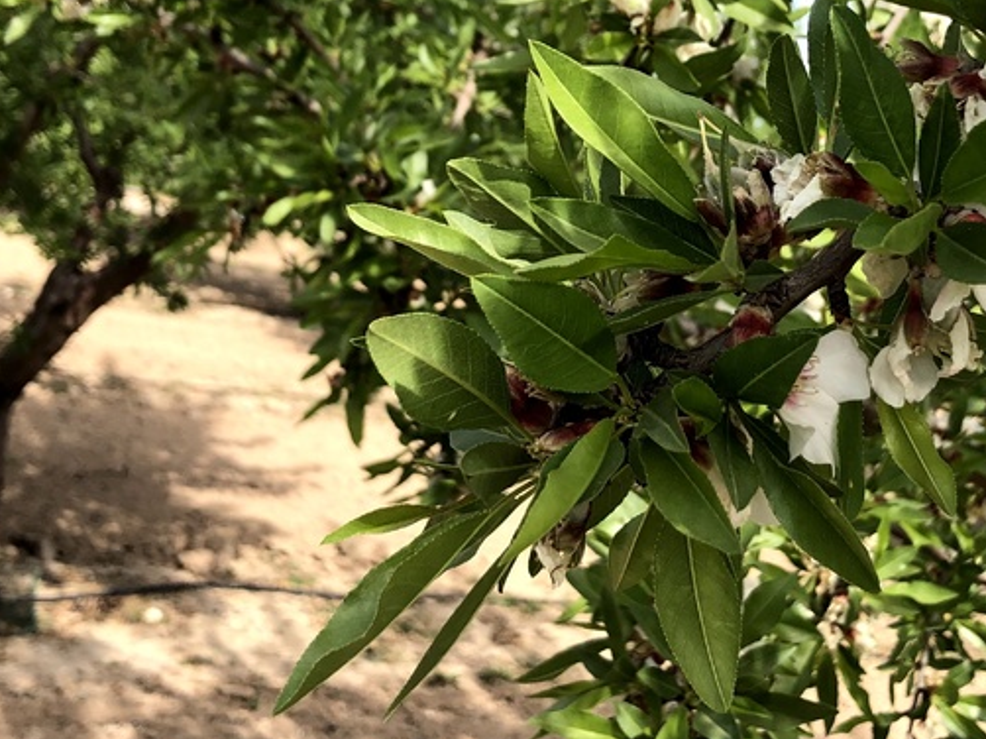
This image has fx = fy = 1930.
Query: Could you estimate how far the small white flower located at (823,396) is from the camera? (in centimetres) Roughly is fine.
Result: 45 centimeters
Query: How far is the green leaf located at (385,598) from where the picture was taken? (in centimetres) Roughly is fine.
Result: 41 centimeters
